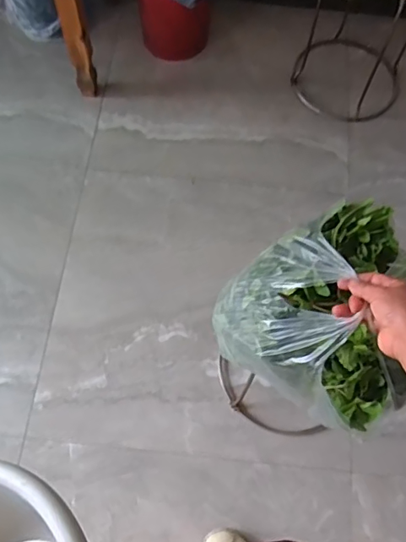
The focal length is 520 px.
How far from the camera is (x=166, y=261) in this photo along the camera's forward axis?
4.870ft

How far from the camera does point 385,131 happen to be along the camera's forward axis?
5.402 ft

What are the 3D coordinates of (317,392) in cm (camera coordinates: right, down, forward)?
(14.5, 15.4, 64.6)

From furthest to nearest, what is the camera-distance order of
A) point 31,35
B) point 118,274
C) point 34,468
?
point 31,35
point 118,274
point 34,468

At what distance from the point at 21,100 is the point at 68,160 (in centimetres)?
29.8

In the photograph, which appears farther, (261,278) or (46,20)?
(46,20)

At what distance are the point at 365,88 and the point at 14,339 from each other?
1308 millimetres

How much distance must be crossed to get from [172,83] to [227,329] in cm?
129.6

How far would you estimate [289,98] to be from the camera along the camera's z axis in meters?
1.685

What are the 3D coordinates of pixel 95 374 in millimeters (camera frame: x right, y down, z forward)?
(-278, 269, 1335)

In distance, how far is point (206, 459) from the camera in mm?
1250

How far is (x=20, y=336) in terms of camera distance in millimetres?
1371

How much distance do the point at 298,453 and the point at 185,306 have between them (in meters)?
0.484

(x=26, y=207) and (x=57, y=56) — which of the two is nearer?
(x=26, y=207)

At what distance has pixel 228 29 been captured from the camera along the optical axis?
184.8cm

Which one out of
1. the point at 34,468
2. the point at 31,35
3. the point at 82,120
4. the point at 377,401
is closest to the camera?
the point at 377,401

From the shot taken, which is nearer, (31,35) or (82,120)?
(82,120)

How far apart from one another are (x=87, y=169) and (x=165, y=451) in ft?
2.822

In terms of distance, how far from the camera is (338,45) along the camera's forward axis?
1877 millimetres

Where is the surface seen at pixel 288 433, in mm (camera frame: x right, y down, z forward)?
(211, 403, 1265)

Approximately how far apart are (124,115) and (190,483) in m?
1.137

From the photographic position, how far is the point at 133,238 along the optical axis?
1.503 m

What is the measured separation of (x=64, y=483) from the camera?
1.233m
